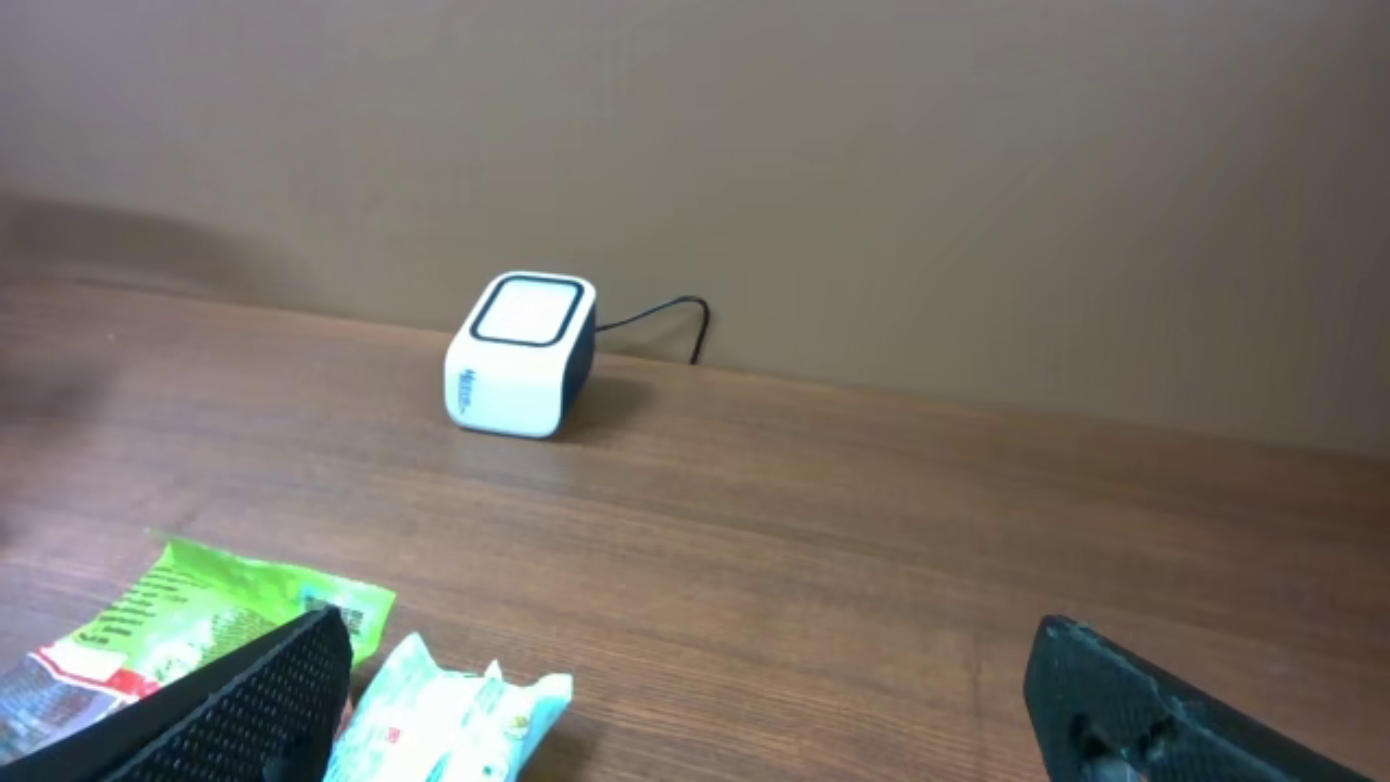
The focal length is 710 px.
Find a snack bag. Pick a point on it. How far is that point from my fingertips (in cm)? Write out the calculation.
Where the fingertips would meet: pixel (686, 647), depth ≈ 9.5 cm
Snack bag: pixel (450, 726), depth ≈ 25.5 cm
Forward = object depth − fingertip depth = 25.5 − 9.5 = 16.0 cm
Right of the fingertips ≈ -8.6 cm
Down from the fingertips ≈ 8.8 cm
Total distance = √(forward² + right² + down²) = √(16.0² + (-8.6)² + 8.8²) = 20.2 cm
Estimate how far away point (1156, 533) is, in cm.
44.2
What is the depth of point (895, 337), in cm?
59.5
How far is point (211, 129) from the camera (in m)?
0.654
